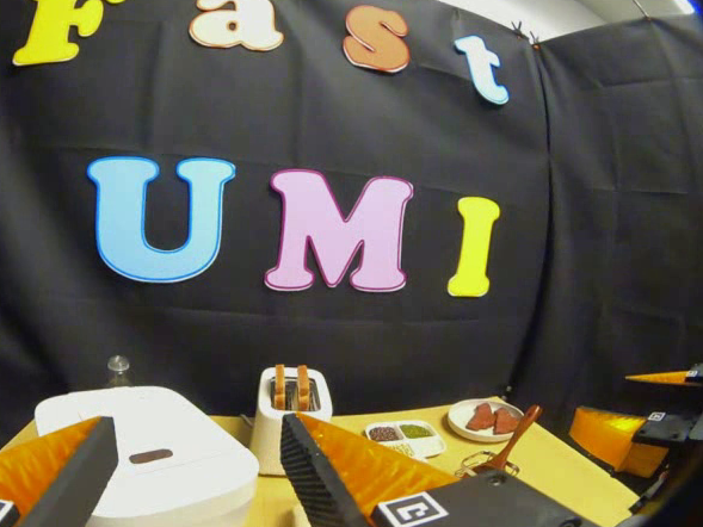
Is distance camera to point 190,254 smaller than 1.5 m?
yes

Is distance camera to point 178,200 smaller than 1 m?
yes

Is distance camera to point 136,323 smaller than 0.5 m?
no

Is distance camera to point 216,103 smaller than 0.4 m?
no

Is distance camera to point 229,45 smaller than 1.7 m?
yes

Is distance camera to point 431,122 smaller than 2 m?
yes

